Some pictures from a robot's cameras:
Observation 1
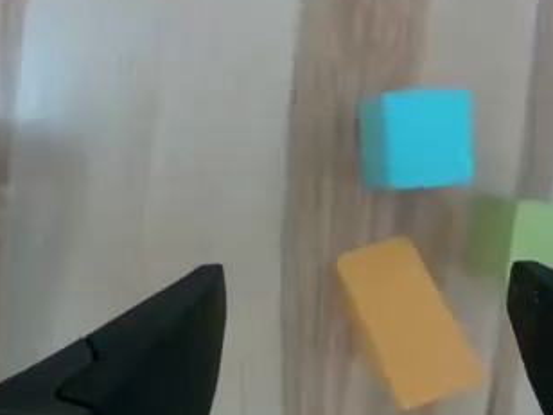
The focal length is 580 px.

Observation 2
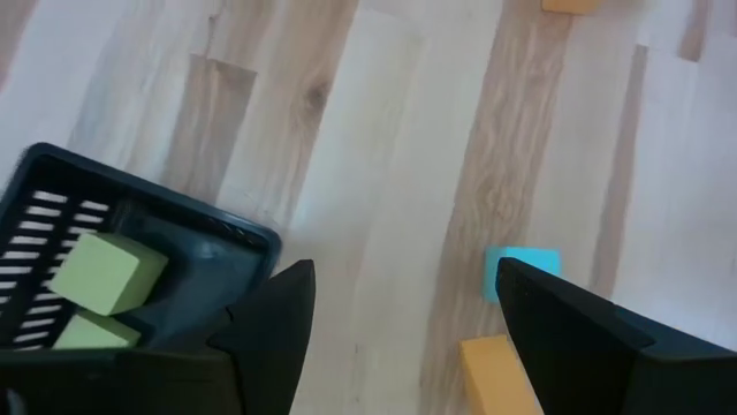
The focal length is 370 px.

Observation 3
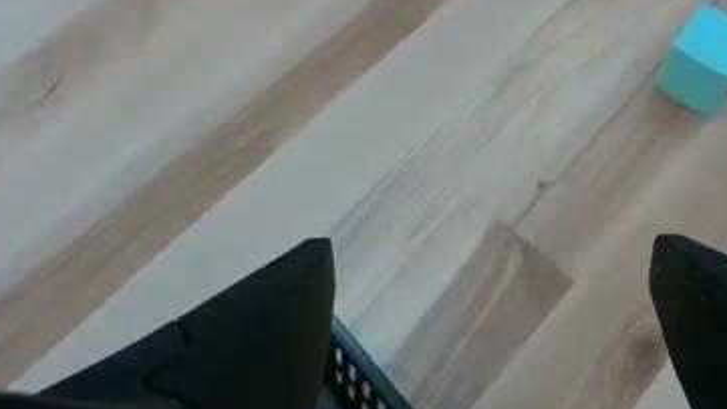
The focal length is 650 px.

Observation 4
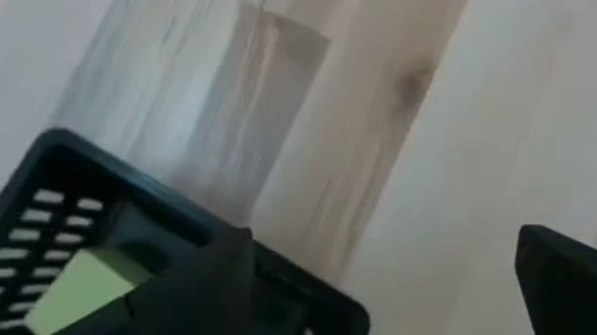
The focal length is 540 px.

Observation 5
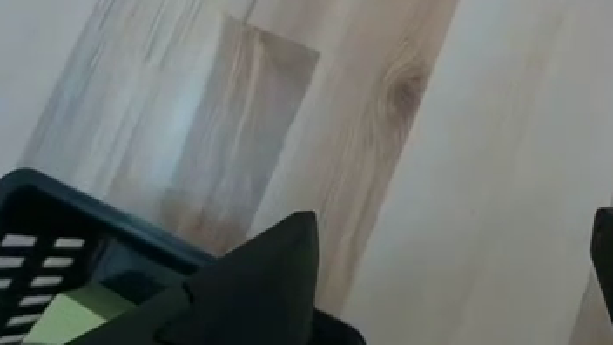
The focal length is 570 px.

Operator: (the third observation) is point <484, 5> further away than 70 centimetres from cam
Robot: No
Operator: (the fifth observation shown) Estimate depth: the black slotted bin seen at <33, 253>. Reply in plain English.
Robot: Roughly 19.2 centimetres.
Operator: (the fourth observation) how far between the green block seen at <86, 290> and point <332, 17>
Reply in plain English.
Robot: Approximately 13.7 centimetres.
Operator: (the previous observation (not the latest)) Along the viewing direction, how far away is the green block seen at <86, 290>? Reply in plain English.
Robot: Approximately 18.0 centimetres.
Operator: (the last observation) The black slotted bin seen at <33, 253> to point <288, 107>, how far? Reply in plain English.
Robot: I'd say 9.7 centimetres.
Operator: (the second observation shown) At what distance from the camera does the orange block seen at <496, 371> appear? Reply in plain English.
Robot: I'd estimate 19.4 centimetres.
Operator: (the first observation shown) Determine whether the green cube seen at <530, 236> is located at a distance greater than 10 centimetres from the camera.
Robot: Yes
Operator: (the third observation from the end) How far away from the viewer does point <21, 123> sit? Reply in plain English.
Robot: The camera is 31.0 centimetres from point <21, 123>.
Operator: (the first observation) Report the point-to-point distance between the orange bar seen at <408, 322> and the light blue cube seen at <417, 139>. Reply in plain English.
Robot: Somewhere around 5.9 centimetres.
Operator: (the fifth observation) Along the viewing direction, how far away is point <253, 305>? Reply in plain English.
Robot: Looks like 7.7 centimetres.
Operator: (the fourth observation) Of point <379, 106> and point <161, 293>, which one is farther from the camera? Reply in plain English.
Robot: Point <379, 106> is further.
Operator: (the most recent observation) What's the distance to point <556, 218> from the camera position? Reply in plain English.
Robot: It's 21.4 centimetres away.
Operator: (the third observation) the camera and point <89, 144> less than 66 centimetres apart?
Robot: Yes
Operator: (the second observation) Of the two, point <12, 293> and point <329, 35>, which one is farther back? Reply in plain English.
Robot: It's point <329, 35>.
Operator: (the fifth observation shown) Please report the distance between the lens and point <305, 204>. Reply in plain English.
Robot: Its depth is about 22.1 centimetres.
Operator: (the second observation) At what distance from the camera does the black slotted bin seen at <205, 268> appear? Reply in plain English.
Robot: Somewhere near 20.3 centimetres.
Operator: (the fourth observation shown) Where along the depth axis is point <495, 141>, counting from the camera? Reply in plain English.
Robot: Estimated at 21.6 centimetres.
